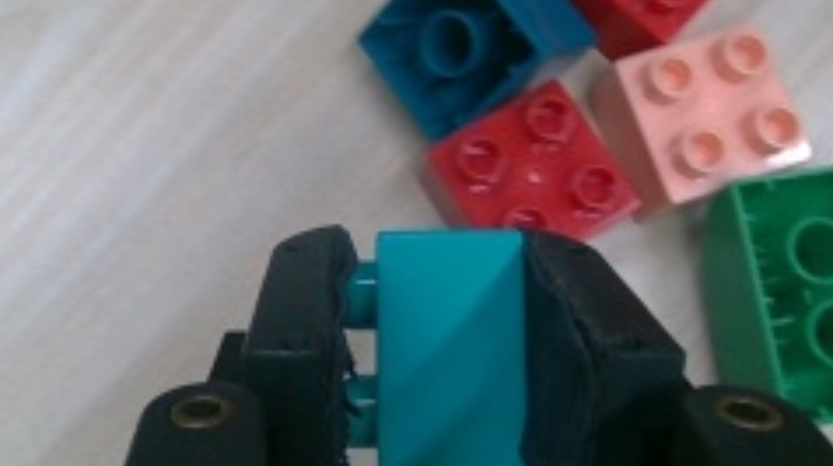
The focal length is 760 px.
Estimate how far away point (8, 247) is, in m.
0.166
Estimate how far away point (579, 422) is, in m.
0.078
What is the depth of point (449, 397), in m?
0.095
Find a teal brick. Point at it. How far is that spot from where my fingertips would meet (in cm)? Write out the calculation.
Where the fingertips would meet: pixel (428, 307), depth ≈ 11.4 cm
Teal brick: pixel (453, 352), depth ≈ 9.6 cm
Forward = object depth − fingertip depth = 9.6 − 11.4 = -1.8 cm
Right of the fingertips ≈ 0.2 cm
Down from the fingertips ≈ 0.5 cm
Straight-line distance = √(forward² + right² + down²) = √((-1.8)² + 0.2² + 0.5²) = 1.9 cm
